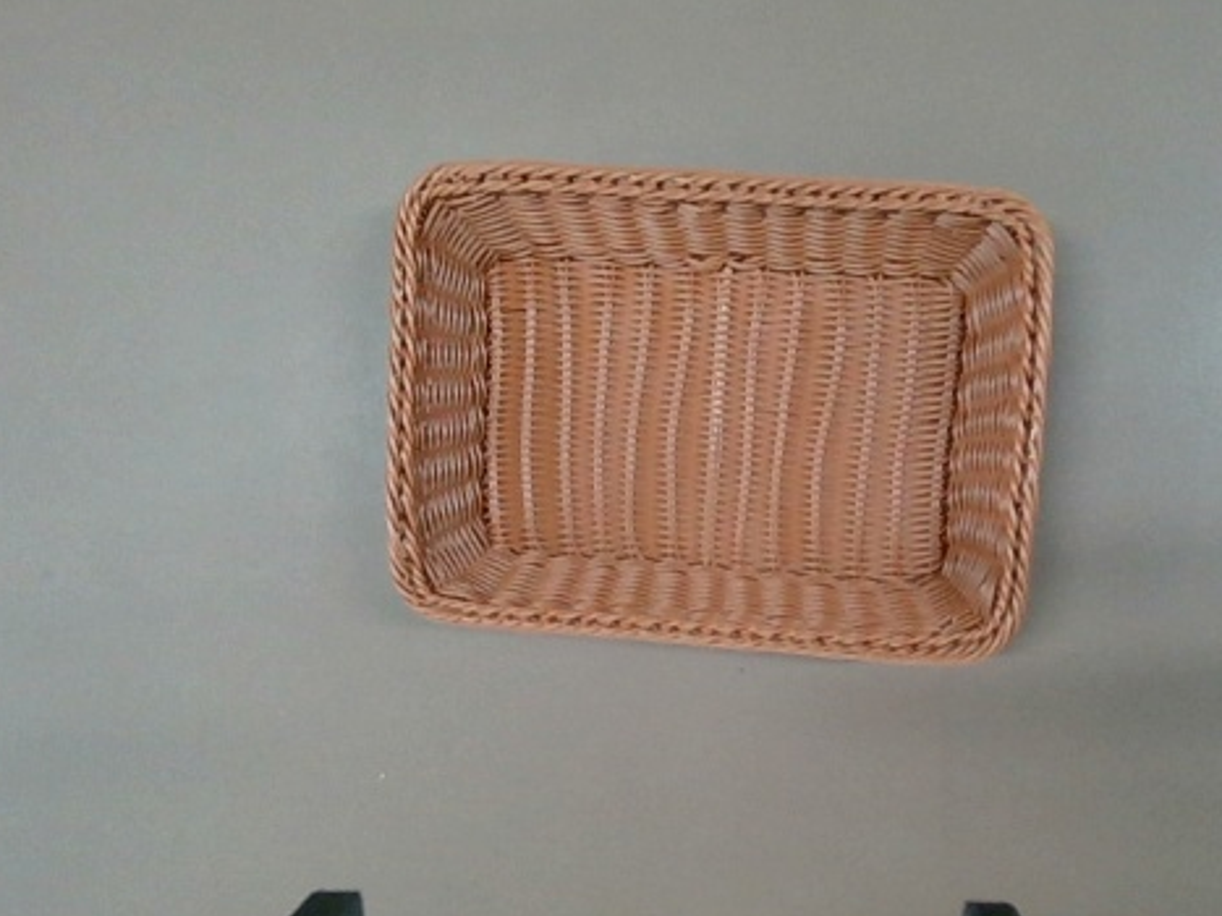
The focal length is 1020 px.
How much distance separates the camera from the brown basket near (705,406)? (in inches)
about 23.2 inches
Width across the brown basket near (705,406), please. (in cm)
about 24.4 centimeters
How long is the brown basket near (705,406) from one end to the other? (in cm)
about 34.3 centimeters
